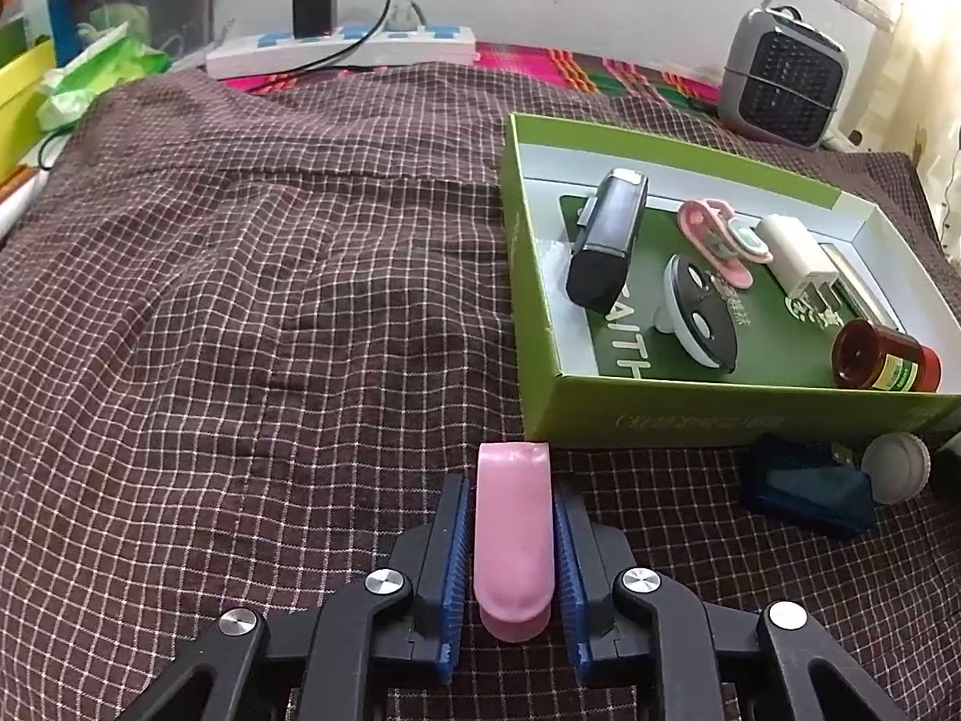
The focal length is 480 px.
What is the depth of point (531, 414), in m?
0.131
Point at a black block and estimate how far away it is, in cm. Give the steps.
Location: (609, 239)
Endpoints: (577, 232), (632, 246)
Size in pixels = sqrt((632 - 577)^2 + (246 - 232)^2) = 57 px
Physical size ≈ 2.0 cm
Distance from the camera = focal length * physical size / size in pixels = 480 * 2.0 / 57 = 16.8 cm
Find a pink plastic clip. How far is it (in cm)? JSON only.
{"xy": [513, 537], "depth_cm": 9.9}
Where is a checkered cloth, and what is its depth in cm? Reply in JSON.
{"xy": [233, 317], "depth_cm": 14.6}
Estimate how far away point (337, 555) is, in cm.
11.2
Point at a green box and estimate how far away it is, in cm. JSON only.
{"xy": [664, 407], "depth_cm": 12.0}
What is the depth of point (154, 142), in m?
0.205
